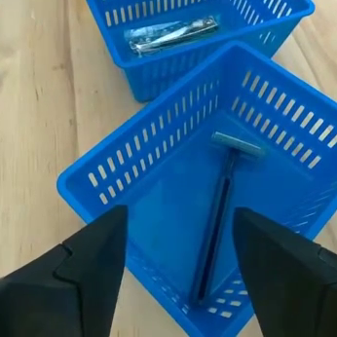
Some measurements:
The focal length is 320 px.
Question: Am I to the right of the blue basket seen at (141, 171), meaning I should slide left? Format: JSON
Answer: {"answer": true}

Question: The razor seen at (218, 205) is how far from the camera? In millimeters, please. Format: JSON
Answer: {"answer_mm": 210}

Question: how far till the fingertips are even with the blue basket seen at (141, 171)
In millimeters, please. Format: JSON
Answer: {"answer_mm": 105}

